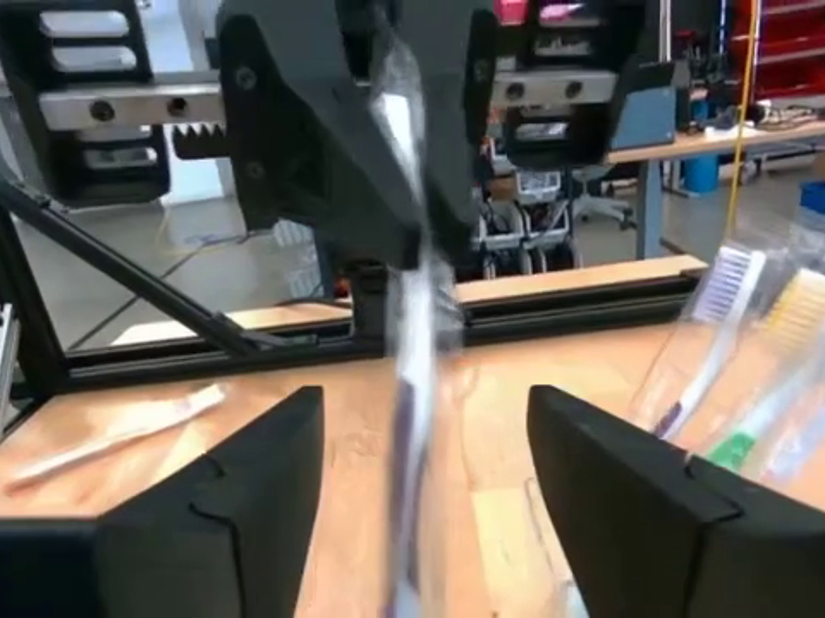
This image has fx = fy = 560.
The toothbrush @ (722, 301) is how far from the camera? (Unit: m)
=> 0.212 metres
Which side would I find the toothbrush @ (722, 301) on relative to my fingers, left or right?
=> right
